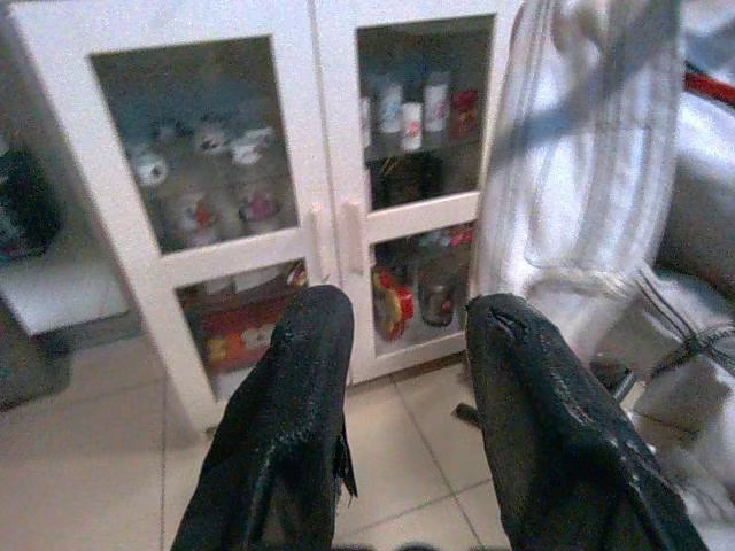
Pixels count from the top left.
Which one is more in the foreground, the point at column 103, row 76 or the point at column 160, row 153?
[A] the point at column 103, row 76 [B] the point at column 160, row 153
A
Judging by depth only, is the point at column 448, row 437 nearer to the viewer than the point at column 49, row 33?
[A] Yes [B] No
B
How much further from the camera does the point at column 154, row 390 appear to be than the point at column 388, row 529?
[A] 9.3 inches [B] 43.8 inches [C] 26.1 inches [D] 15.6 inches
A
